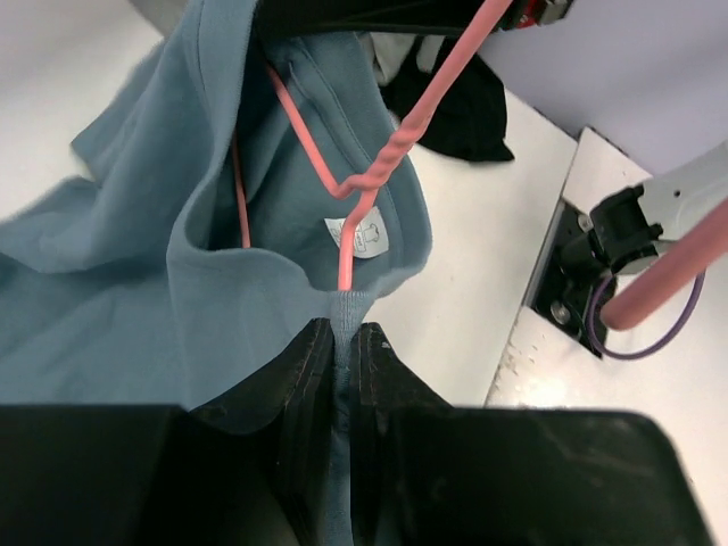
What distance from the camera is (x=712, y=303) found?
0.68m

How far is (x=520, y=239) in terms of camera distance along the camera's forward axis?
0.59 m

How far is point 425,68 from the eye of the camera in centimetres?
56.8

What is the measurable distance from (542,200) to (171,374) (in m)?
0.53

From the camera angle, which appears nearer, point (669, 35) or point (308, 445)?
point (308, 445)

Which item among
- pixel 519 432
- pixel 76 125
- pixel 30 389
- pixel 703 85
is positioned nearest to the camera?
pixel 519 432

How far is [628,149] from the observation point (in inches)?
29.14

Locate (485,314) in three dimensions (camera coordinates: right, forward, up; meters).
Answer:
(0.147, 0.520, -0.040)

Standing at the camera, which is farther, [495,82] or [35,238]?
[495,82]

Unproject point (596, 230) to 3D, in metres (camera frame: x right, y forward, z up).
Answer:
(0.275, 0.512, 0.058)

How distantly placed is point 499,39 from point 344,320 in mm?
740

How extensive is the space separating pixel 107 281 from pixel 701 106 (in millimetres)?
803

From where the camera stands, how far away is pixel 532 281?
0.56 metres

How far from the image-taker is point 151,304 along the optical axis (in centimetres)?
34.6

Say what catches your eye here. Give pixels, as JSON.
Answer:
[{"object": "hanger", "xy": [393, 160]}, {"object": "white tag", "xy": [366, 239]}]

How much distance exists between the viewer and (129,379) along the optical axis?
13.13 inches

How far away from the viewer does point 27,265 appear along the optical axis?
33.0cm

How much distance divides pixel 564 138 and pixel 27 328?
0.74 m
